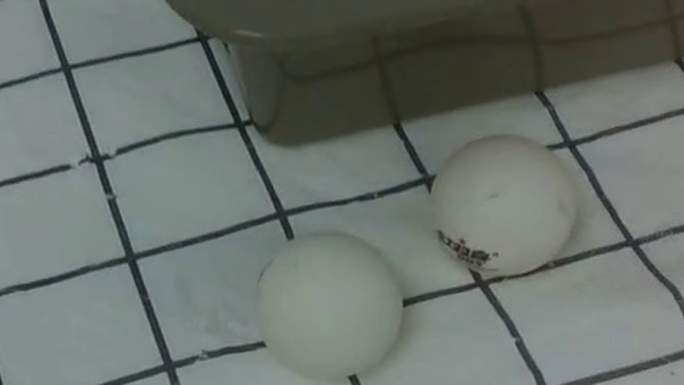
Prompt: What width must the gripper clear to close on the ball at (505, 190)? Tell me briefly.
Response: From the image, the width of the ball at (505, 190) is estimated at 39 millimeters.

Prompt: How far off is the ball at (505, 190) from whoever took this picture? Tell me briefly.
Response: The estimated depth of the ball at (505, 190) from the camera is 357 millimeters.

